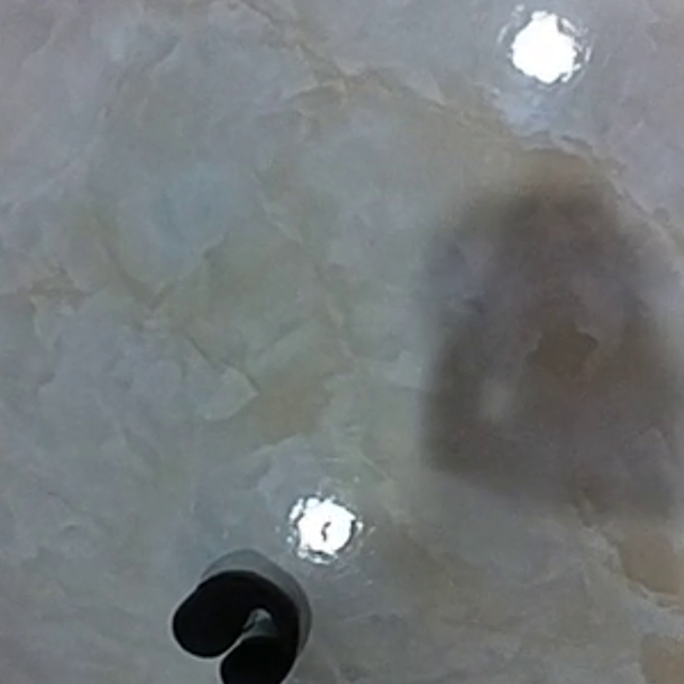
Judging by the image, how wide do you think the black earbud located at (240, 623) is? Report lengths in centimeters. 2.5 cm
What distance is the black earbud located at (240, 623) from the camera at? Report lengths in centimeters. 15.1 cm
